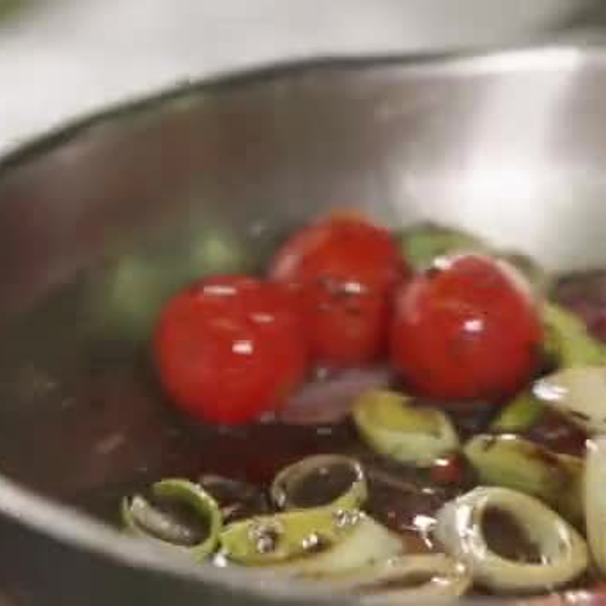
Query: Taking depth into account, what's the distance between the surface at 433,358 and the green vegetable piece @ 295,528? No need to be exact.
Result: 62 mm.
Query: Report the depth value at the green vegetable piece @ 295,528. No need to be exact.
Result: 428 mm.
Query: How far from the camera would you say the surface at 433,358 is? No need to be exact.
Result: 479 mm.
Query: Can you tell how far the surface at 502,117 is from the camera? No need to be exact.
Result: 536 mm.
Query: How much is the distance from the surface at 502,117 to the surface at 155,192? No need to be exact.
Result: 75 mm.
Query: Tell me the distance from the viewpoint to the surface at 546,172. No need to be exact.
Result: 540 mm.
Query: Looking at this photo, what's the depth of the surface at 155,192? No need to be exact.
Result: 509 mm.
